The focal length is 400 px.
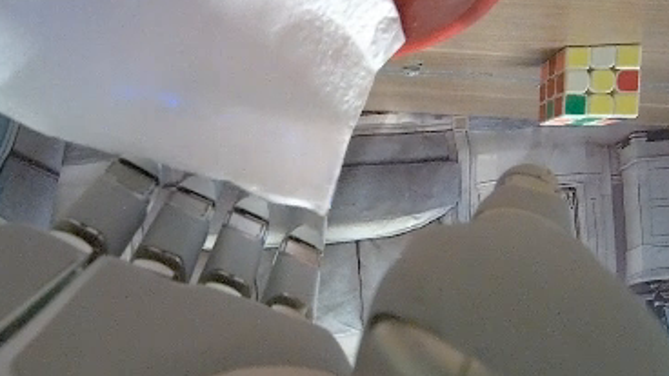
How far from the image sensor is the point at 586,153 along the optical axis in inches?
32.74

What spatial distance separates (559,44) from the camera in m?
0.370

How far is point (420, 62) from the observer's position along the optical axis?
0.431 m

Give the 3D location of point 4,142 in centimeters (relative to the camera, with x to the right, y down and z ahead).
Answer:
(-58.6, -7.4, 65.4)

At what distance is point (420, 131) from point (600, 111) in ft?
1.328

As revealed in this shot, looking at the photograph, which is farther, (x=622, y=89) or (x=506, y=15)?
(x=622, y=89)

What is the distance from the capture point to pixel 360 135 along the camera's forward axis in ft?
2.442

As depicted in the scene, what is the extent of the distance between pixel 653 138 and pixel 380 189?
0.534m

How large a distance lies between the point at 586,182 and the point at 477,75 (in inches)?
18.98

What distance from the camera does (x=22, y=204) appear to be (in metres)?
0.636

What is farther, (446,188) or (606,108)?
(446,188)

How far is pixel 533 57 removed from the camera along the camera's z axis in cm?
40.9

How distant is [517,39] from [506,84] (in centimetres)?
17.1

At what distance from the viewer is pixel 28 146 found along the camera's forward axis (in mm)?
653

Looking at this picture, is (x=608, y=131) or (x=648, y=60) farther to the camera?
(x=608, y=131)

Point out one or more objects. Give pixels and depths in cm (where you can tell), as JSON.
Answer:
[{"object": "cube", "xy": [591, 82], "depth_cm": 37.4}, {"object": "paper towel", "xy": [122, 17]}]

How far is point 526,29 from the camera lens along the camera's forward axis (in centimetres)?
34.0

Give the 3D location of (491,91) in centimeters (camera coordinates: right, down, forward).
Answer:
(20.5, -11.8, 56.8)
